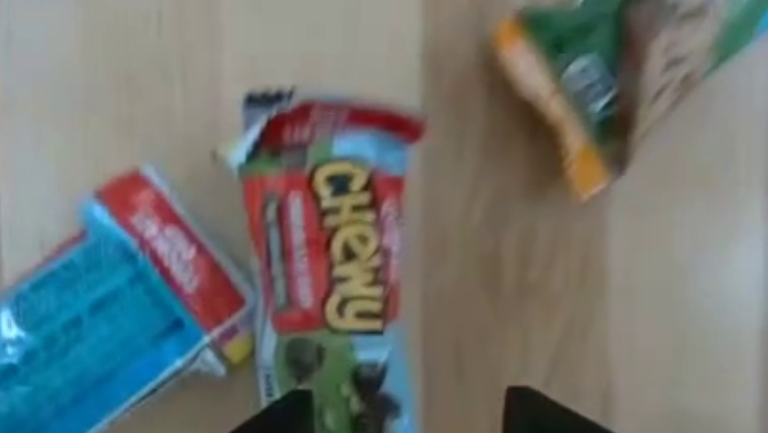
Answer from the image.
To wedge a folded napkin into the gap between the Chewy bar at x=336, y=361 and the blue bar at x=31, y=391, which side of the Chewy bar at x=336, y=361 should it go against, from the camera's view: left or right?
left
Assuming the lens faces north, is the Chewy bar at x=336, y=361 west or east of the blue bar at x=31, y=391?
east
